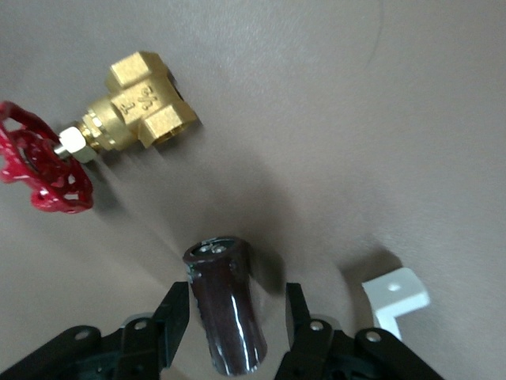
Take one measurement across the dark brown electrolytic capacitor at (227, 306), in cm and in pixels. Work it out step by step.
True span ≈ 2.4 cm
Edge pixels: (199, 311), (251, 302)
Apparent span = √((251 − 199)² + (311 − 302)²) = 53 px
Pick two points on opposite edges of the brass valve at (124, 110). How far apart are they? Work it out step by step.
True span ≈ 5.6 cm
Edge pixels: (56, 152), (170, 83)
Apparent span = √((170 − 56)² + (152 − 83)²) = 133 px
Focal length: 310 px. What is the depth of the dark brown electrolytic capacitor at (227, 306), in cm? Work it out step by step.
Depth = focal length × true span ÷ apparent span = 310 × 2.4 ÷ 53 = 14.0 cm
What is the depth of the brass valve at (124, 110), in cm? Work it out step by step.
Depth = focal length × true span ÷ apparent span = 310 × 5.6 ÷ 133 = 13.1 cm
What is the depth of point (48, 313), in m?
0.175
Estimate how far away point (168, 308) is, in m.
0.131
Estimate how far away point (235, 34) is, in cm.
14.0
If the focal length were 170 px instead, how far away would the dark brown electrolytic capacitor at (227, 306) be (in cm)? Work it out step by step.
Depth = focal length × true span ÷ apparent span = 170 × 2.4 ÷ 53 = 7.7 cm
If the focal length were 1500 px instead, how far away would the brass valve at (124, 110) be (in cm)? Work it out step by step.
Depth = focal length × true span ÷ apparent span = 1500 × 5.6 ÷ 133 = 63.2 cm
